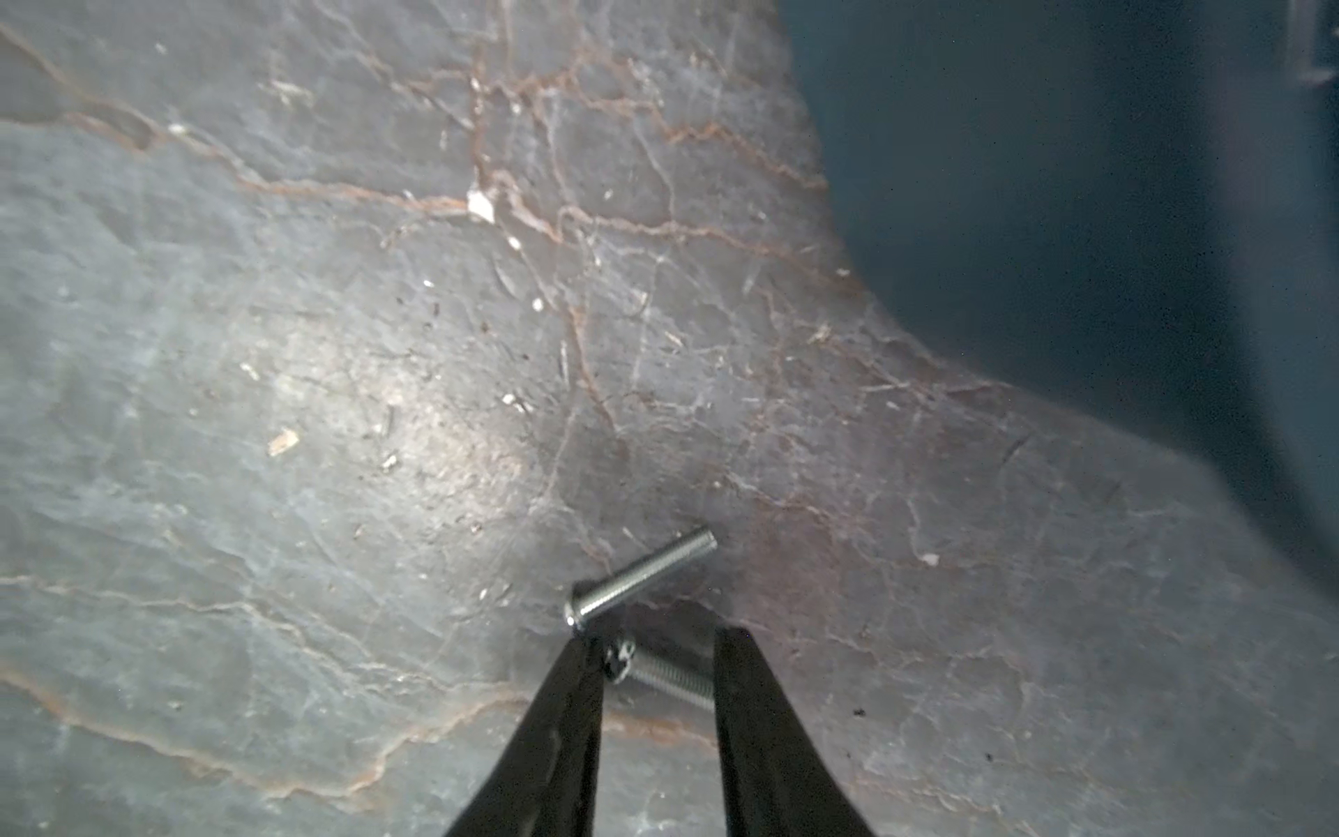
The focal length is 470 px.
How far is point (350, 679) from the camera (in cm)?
9.9
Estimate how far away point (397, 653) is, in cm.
9.9
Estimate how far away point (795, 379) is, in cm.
9.2
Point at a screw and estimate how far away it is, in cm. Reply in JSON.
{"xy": [694, 545], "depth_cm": 9.8}
